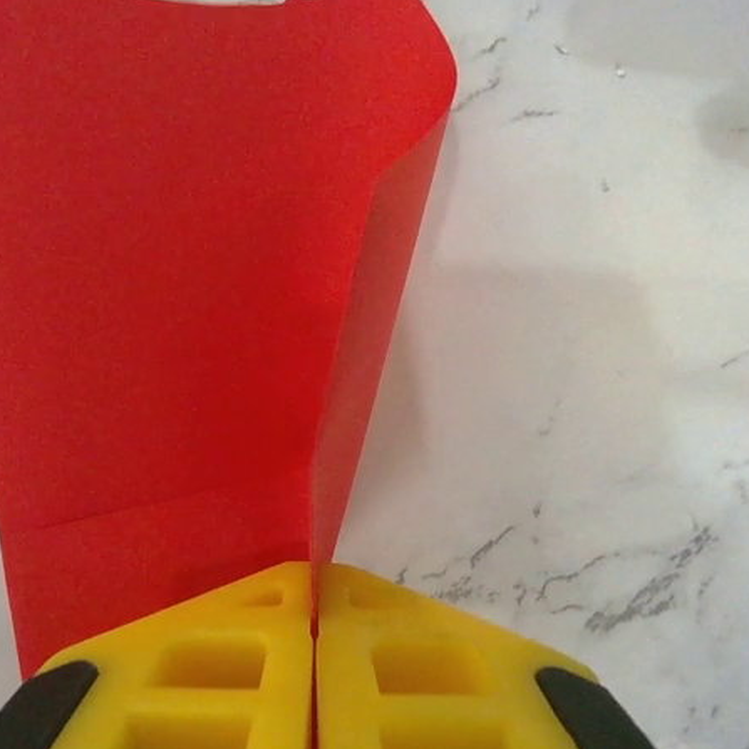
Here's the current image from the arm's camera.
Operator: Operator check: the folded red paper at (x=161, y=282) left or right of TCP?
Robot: Easy: left.
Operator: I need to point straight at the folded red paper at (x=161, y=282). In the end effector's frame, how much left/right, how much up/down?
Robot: Move 2.7 centimetres left and 3.4 centimetres up.
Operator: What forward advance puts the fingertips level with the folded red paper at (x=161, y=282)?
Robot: 3.8 centimetres.
